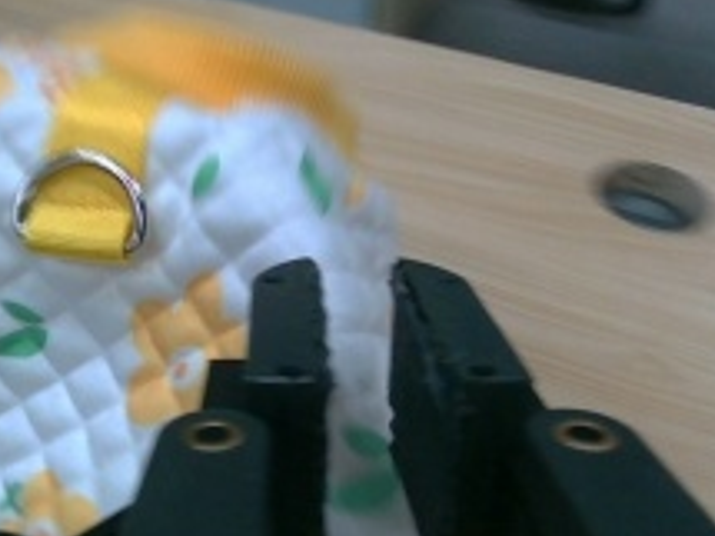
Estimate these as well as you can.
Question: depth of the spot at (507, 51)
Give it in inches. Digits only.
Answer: 60.4

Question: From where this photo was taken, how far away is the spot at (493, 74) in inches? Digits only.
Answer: 15.7

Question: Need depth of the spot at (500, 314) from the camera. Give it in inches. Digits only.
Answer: 10.9

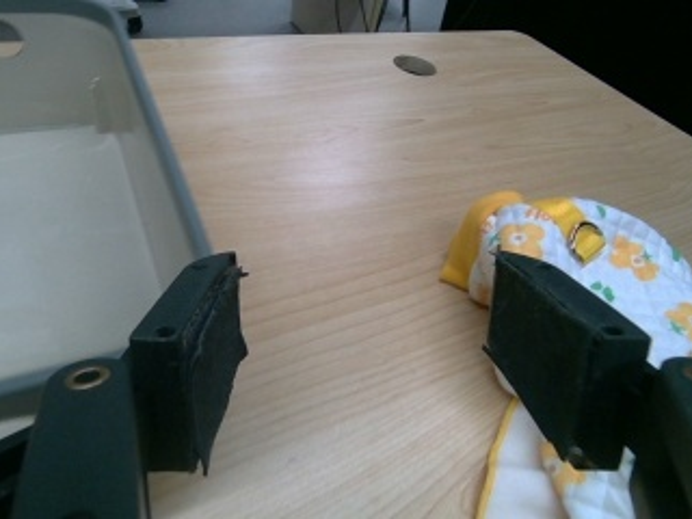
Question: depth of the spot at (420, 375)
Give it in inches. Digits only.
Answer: 9.7

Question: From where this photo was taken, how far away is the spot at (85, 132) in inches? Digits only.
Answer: 12.8

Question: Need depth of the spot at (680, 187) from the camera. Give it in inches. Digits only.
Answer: 17.6

